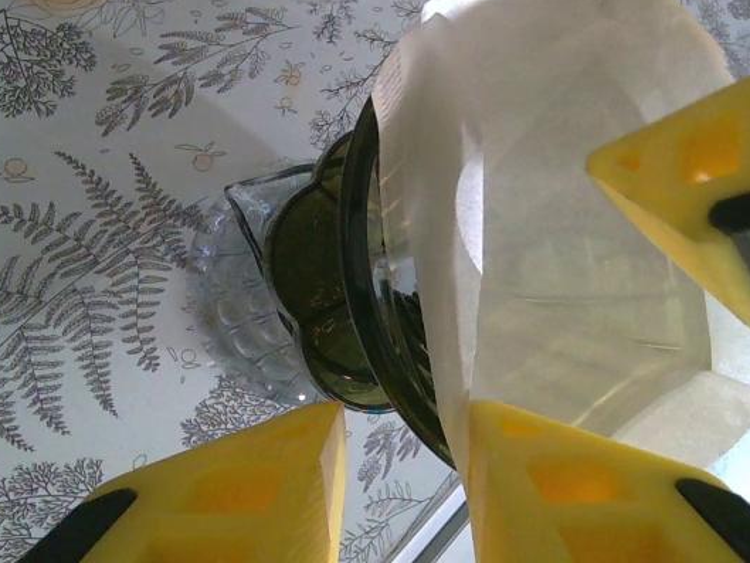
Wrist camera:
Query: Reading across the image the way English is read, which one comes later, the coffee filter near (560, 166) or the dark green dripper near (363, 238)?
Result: the coffee filter
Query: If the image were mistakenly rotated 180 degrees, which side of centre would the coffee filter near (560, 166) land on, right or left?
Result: left
